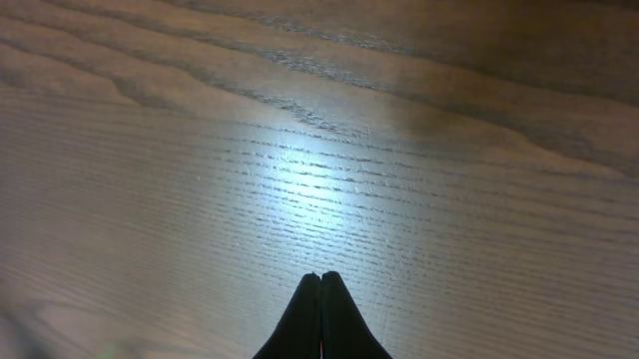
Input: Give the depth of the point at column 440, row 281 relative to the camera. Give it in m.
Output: 0.149
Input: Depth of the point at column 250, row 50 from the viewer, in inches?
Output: 5.0
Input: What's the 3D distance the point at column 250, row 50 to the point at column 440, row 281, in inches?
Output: 5.1
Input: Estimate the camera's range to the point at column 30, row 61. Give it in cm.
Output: 16.3
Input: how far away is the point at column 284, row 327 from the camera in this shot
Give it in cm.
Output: 6.2
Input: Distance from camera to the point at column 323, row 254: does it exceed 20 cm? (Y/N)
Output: N
